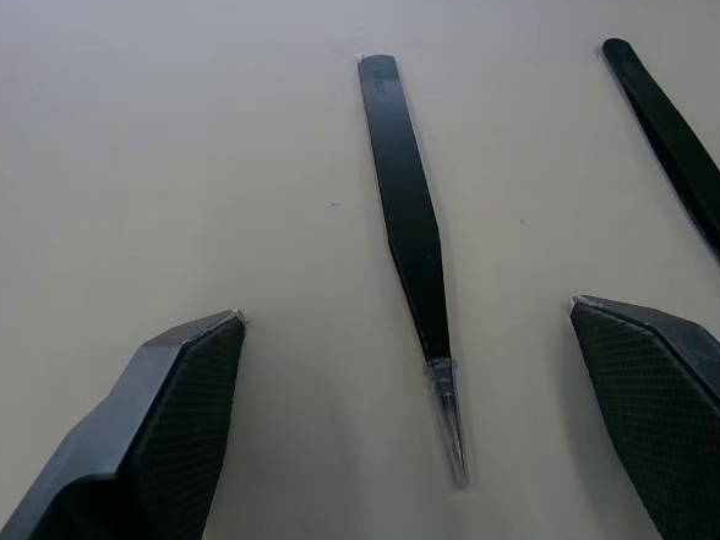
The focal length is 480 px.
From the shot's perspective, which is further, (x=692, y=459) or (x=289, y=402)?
(x=289, y=402)

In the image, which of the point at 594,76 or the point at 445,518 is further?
the point at 594,76

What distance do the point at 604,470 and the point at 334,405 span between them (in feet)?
0.17

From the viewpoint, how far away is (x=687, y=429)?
6.5cm

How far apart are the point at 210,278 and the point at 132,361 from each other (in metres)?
0.04

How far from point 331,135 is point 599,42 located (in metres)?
0.10

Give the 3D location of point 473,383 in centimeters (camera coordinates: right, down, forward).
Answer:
(2.3, 2.3, 9.6)

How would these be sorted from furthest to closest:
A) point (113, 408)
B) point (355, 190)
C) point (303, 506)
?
1. point (355, 190)
2. point (303, 506)
3. point (113, 408)

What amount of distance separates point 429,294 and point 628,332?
0.127ft

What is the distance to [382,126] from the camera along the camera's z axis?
13.0 cm

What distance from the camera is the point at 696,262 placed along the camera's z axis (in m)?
0.11

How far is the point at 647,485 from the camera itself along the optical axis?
74 millimetres

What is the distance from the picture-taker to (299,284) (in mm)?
108

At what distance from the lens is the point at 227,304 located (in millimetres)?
106

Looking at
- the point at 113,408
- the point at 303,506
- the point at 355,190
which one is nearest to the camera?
the point at 113,408

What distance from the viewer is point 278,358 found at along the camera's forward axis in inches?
3.91

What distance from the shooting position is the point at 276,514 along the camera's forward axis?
0.09m

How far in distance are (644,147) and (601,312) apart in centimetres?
7.4

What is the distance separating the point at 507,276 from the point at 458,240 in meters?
0.01

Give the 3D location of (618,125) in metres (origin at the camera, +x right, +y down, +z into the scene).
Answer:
(0.075, -0.042, 0.138)

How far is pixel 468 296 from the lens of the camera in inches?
4.18

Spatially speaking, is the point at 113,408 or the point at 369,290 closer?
the point at 113,408

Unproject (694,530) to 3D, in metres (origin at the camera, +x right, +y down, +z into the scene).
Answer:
(0.045, 0.035, 0.063)
